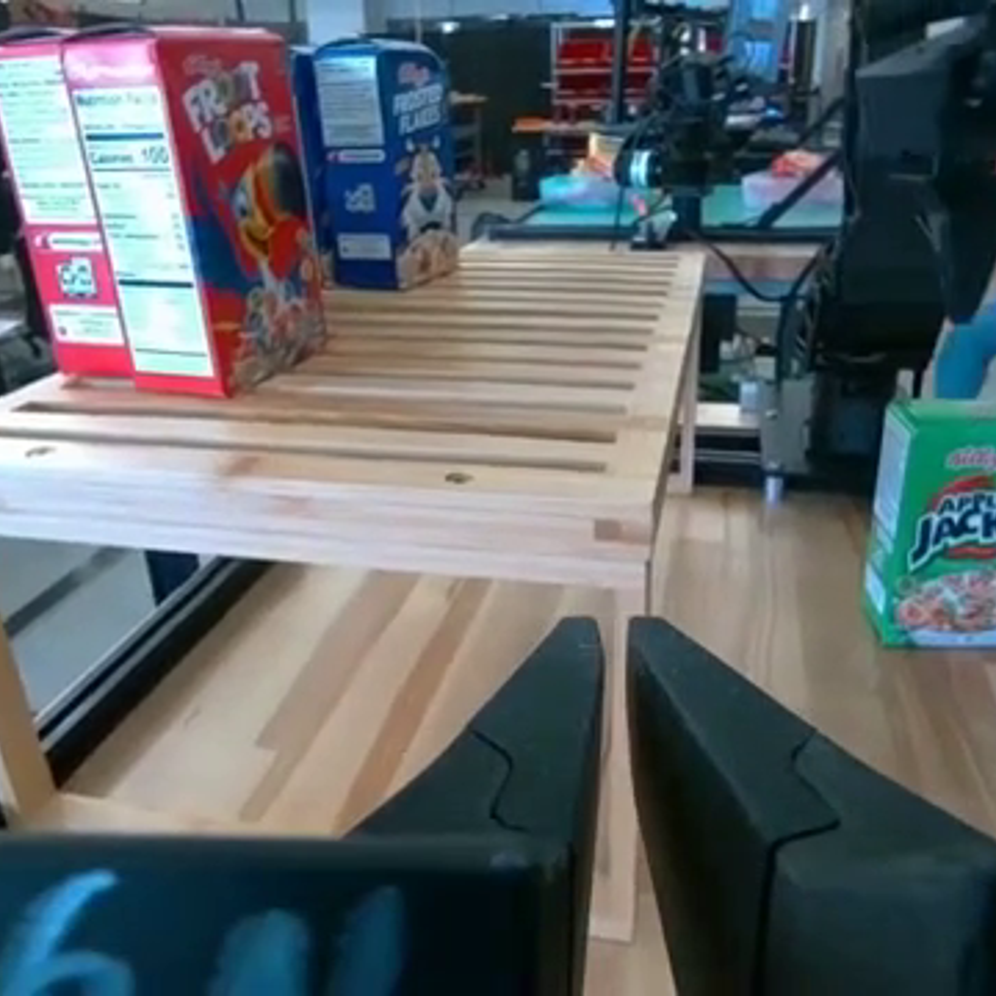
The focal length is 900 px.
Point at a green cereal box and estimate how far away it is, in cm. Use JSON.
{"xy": [972, 452], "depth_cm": 42.2}
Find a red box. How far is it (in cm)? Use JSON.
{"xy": [20, 67], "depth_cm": 30.5}
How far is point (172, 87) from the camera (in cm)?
28.6
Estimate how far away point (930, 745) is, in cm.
39.7
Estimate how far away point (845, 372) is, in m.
0.616
